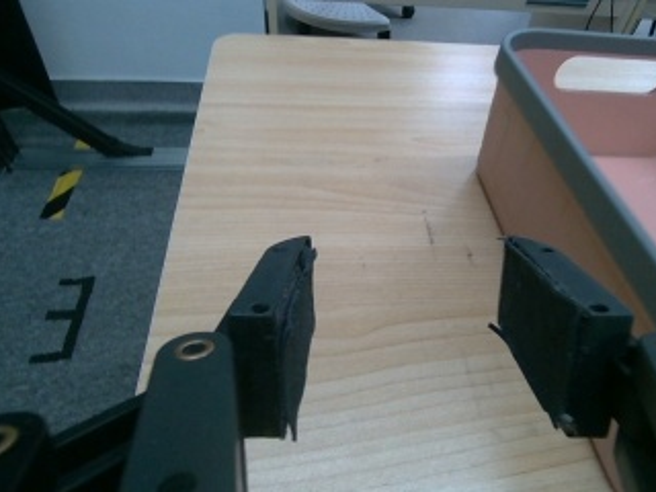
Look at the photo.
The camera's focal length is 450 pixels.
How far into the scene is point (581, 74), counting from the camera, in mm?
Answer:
431 millimeters
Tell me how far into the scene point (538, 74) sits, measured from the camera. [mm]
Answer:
283 millimeters
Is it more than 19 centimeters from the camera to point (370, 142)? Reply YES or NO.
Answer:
YES
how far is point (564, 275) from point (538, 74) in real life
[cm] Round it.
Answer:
26 centimeters
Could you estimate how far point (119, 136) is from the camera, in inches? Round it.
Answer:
53 inches
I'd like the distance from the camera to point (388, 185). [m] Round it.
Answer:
0.30 meters
